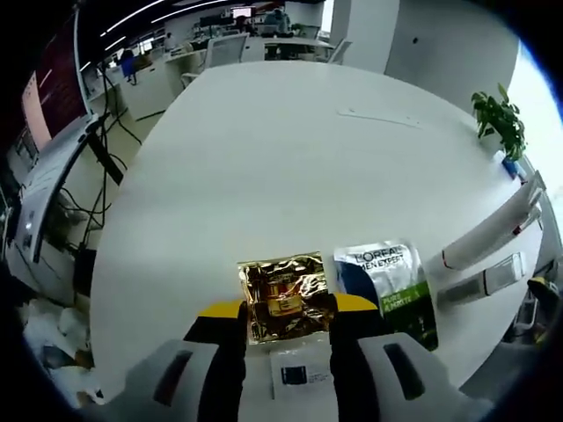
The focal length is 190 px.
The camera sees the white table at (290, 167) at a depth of 26 cm.
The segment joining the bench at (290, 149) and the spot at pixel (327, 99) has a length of 24 cm.
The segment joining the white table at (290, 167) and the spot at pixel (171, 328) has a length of 26 cm.
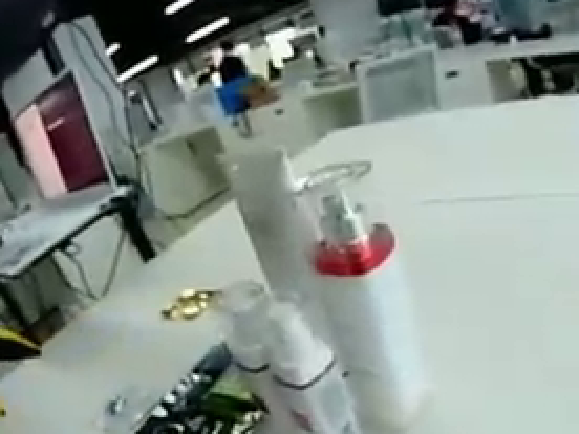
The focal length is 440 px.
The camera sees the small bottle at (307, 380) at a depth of 21 cm.
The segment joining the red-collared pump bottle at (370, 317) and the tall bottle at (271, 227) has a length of 7 cm.
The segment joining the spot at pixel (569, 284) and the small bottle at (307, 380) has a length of 26 cm.
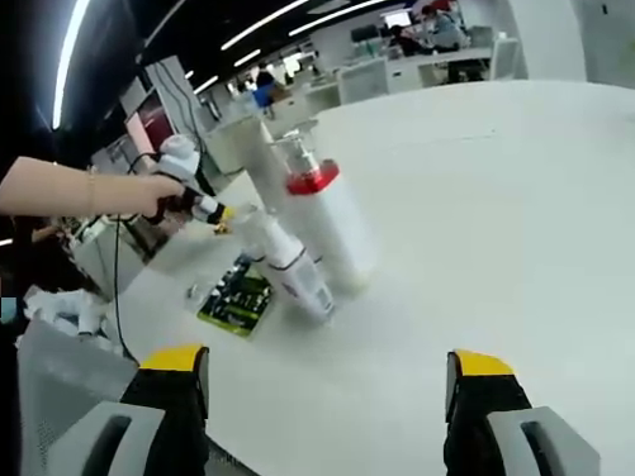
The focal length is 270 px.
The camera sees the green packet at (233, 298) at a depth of 33 cm.
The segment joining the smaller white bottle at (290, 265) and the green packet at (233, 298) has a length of 16 cm.
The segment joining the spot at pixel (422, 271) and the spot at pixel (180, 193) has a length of 37 cm.
